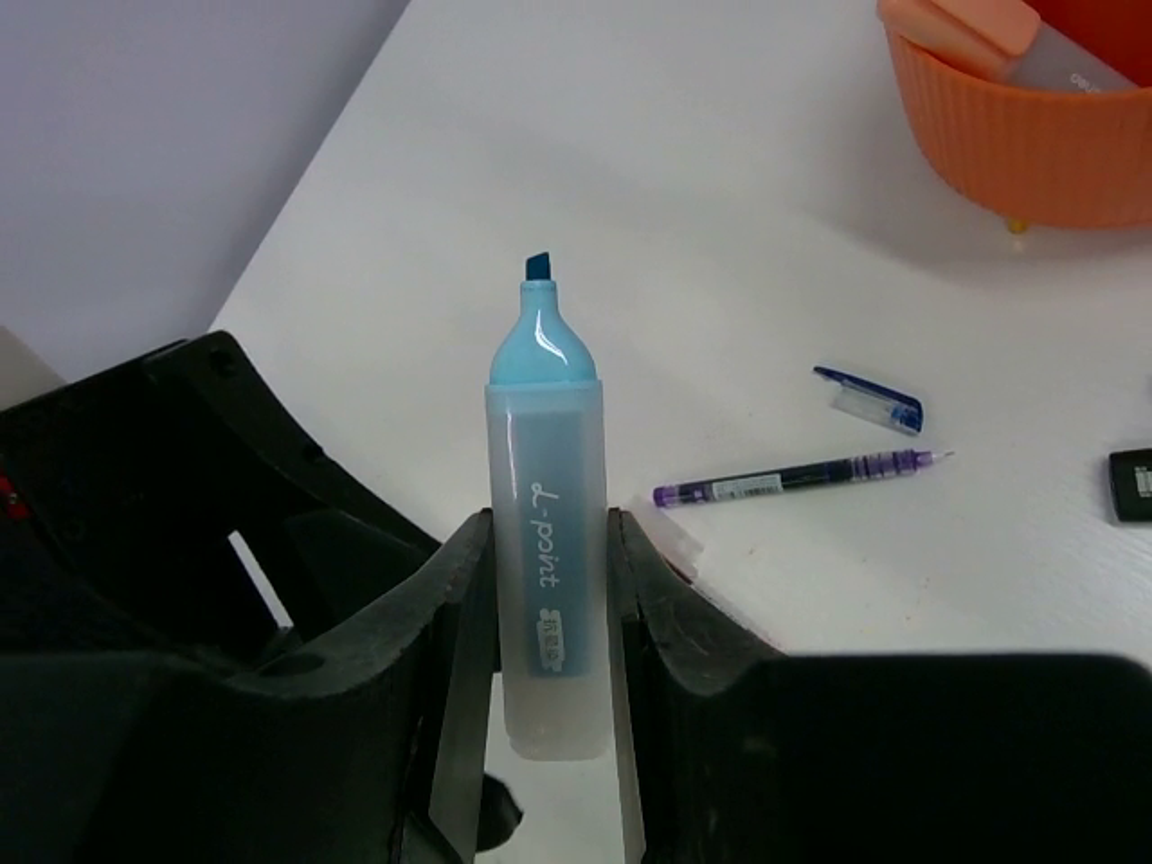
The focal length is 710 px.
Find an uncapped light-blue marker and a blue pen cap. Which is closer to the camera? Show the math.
Uncapped light-blue marker: pixel (544, 452), depth: about 13.8 cm
Blue pen cap: pixel (868, 402), depth: about 28.9 cm
Comparison: 13.8 < 28.9
Closer to the camera: uncapped light-blue marker
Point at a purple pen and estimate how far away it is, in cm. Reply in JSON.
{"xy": [792, 479], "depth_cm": 29.0}
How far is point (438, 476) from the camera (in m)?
0.401
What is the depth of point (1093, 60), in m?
0.215
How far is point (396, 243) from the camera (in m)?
0.478
